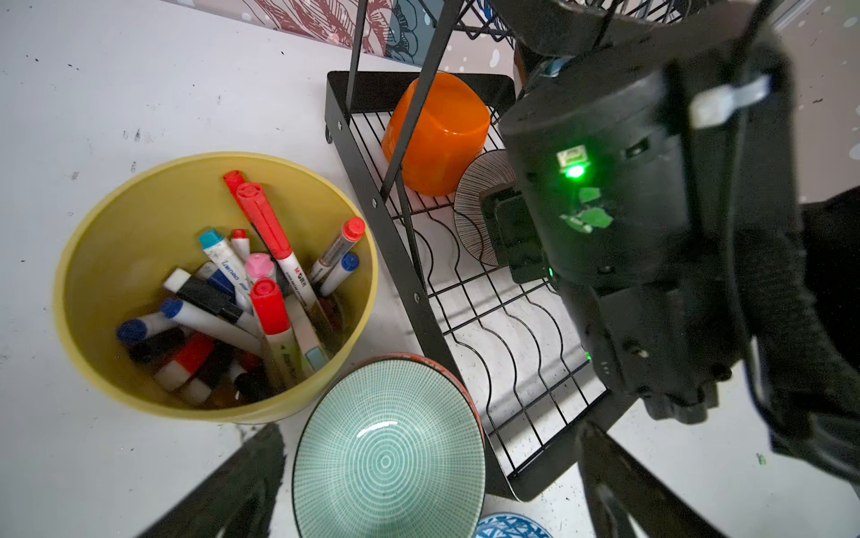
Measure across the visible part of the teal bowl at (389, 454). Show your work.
Actual span ≈ 11.2 cm
Edge pixels: (298, 448), (483, 448)
Span in the image = 483 − 298 = 185 px
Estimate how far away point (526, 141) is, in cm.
9.3
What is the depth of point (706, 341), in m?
0.111
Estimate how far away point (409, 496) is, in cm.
20.6
